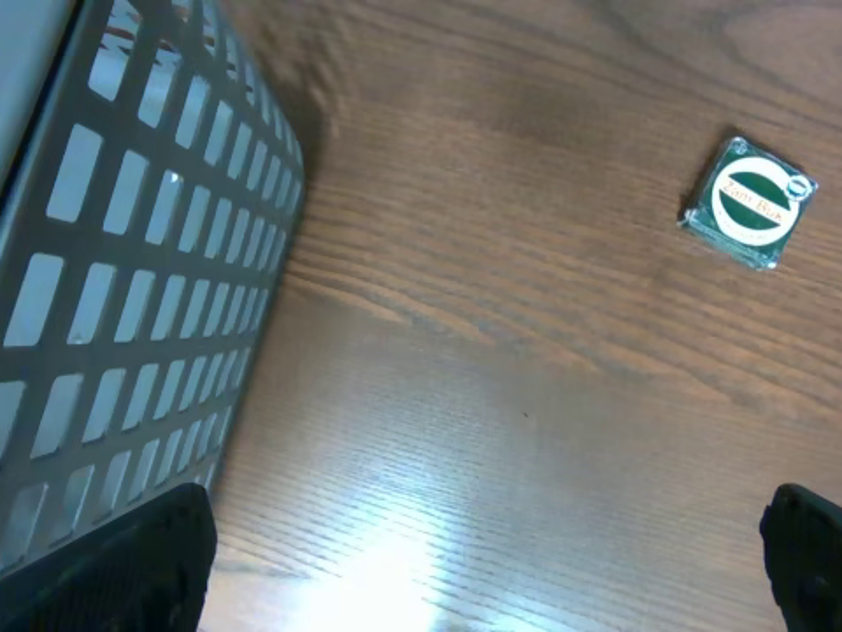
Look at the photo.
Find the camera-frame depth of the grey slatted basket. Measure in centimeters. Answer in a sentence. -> The estimated depth of the grey slatted basket from the camera is 18.2 centimetres.
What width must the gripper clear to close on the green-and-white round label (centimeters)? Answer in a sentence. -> The span of the green-and-white round label from edge to edge is 5.6 centimetres.
